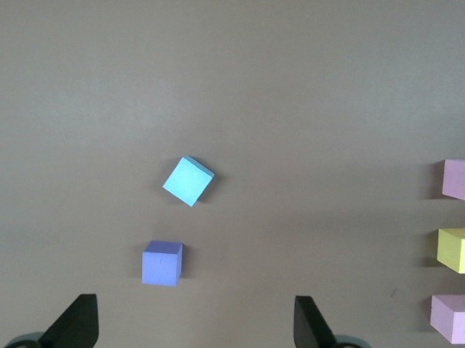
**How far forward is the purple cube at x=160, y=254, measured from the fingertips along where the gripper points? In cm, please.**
40.3 centimetres more.

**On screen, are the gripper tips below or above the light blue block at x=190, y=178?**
The gripper tips appear below the light blue block at x=190, y=178 in the picture.

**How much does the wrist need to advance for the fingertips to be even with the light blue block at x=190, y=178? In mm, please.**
About 390 millimetres, forward only.

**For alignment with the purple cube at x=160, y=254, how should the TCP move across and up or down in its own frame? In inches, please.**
In the tool frame, pointing the fingers straight at the purple cube at x=160, y=254 calls for a shift of 3.4 inches left and 3.4 inches down.

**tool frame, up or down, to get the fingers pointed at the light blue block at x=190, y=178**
For pointing at the light blue block at x=190, y=178, the required vertical shift in the end effector's frame is up.

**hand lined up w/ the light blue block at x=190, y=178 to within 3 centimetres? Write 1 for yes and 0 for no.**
0

